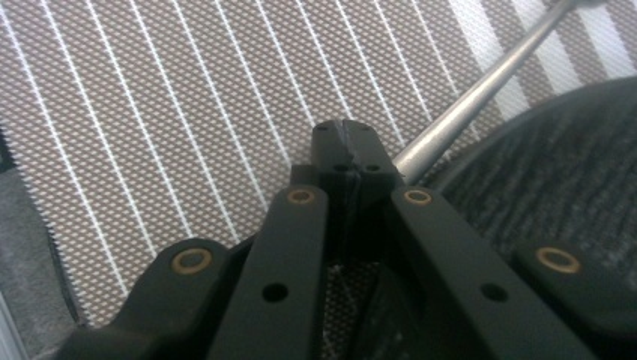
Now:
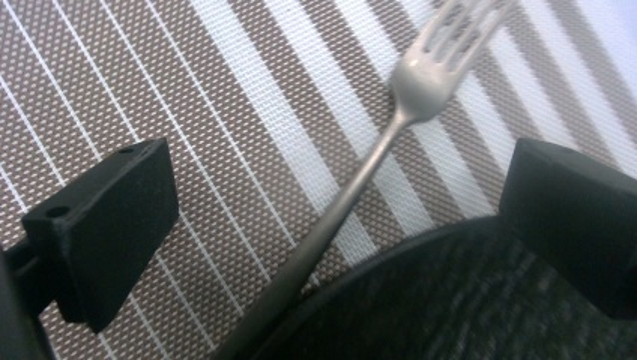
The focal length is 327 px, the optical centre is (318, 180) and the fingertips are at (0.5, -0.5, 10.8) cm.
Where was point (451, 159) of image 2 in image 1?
[613, 47]
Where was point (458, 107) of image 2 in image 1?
out of view
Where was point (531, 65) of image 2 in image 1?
out of view
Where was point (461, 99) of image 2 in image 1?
out of view
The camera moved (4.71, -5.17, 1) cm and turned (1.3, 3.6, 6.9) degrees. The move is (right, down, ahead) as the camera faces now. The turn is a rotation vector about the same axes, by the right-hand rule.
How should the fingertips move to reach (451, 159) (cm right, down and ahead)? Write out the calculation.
Match in image 1: (613, 47)
Lens distortion: small
With the camera's turn undone = (613, 47) rotated by (-1.3, -3.6, -6.9) degrees = (559, 31)
Parallax in y = 31 − 159 = -128 px
Pixels from centre = 31 − 180 = -149 px
Depth = (focal length × move down − pixels from centre × move ahead) / parallax = (327 × (-5.17) − (-149) × 1) / (-128) = (-1690.59 − (-149)) / (-128) = -1541.59 / (-128) = 12.0 cm
Right of the camera = (x − centre x) × depth / focal length = (451 − 318) × 12.0 / 327 = 4.9 cm
Down from the camera = (y − centre y) × depth / focal length = (159 − 180) × 12.0 / 327 = -0.8 cm
From the fingertips = (right, down, depth) − fingertips = (4.9, -0.8, 12.0) − (0.5, -0.5, 10.8) = (4.4, -0.3, 1.2) cm
Between the fingers? maybe
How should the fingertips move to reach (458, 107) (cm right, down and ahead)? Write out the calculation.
Match in image 1: out of view, so can't triangulate
Depth ≈ 12.1 cm
Right of the camera = (x − centre x) × depth / focal length = (458 − 318) × 12.1 / 327 = 5.2 cm
Down from the camera = (y − centre y) × depth / focal length = (107 − 180) × 12.1 / 327 = -2.7 cm
From the fingertips = (right, down, depth) − fingertips = (5.2, -2.7, 12.1) − (0.5, -0.5, 10.8) = (4.7, -2.2, 1.3) cm
Between the fingers? no
